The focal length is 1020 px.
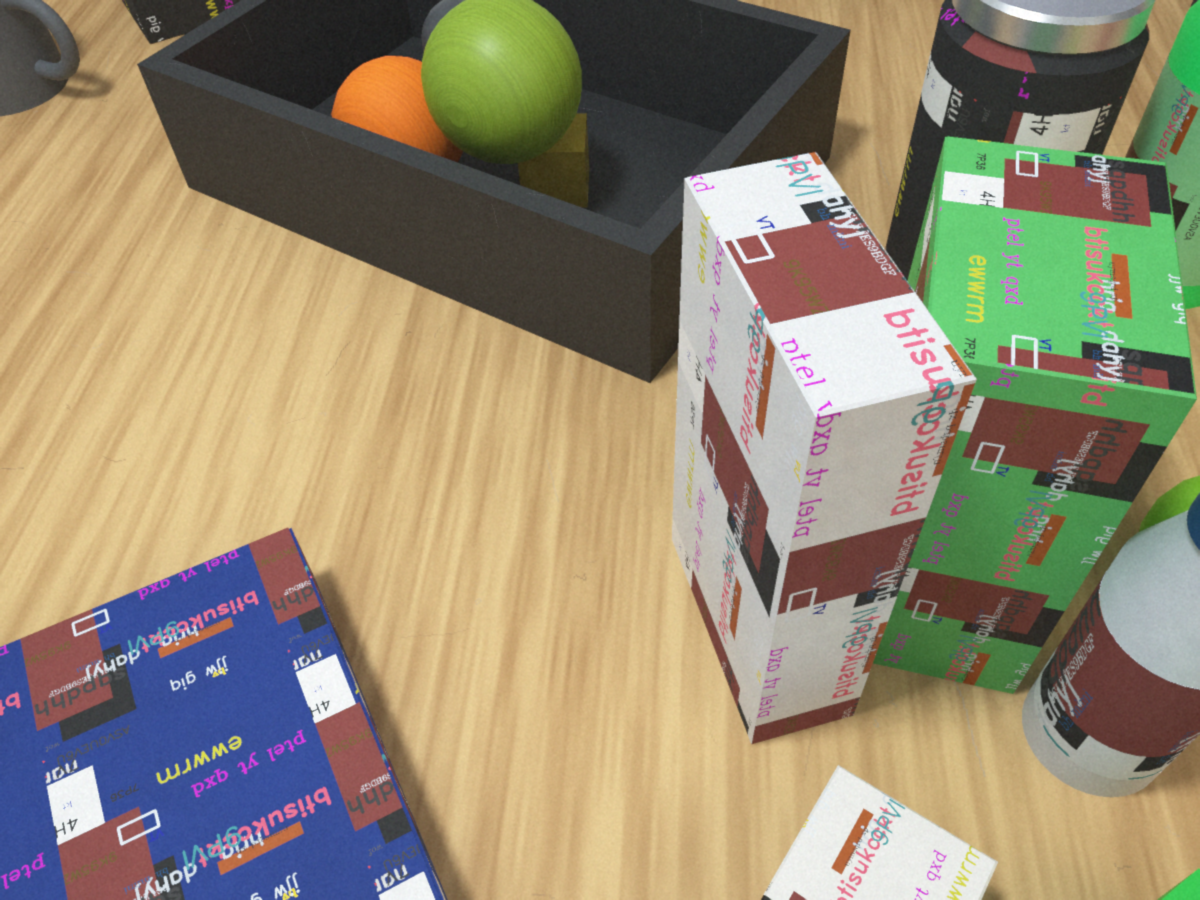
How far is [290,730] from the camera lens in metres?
0.325

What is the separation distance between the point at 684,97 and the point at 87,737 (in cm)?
44.2

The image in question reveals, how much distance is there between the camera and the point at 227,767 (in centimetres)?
31.8

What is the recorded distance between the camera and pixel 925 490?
0.255 meters

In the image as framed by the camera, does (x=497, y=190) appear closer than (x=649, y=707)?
No

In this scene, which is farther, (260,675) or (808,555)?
(260,675)

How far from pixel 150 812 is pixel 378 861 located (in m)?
0.074

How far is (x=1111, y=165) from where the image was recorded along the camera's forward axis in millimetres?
298

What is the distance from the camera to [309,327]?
1.625 ft

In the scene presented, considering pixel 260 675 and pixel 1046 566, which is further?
pixel 260 675

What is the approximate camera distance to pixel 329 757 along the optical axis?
0.319 meters

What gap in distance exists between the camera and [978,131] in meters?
0.412

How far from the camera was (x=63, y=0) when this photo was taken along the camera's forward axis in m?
0.717

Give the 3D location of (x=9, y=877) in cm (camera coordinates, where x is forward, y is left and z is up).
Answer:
(29.9, 17.4, -12.6)

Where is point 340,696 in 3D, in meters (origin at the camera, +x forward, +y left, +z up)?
(0.332, 0.085, -0.081)

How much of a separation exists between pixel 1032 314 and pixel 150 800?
0.291 metres

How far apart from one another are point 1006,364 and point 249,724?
0.251 m
